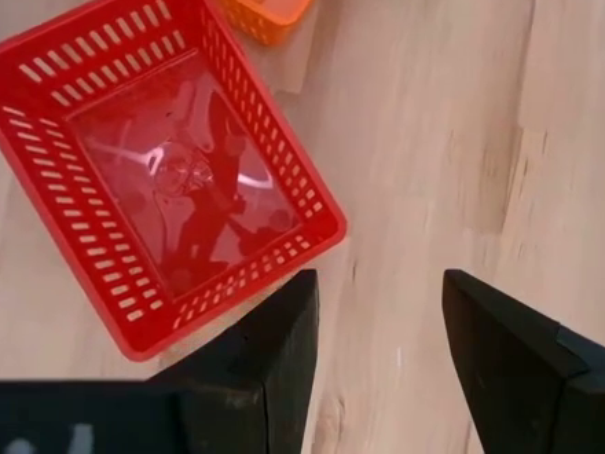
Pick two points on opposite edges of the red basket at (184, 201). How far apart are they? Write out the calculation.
True size ≈ 14.8 cm
Opposite edges: (69, 12), (242, 300)
Apparent size = √((242 − 69)² + (300 − 12)²) = 336 px
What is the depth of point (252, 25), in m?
0.229
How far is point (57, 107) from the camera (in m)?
0.232
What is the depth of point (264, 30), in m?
0.224
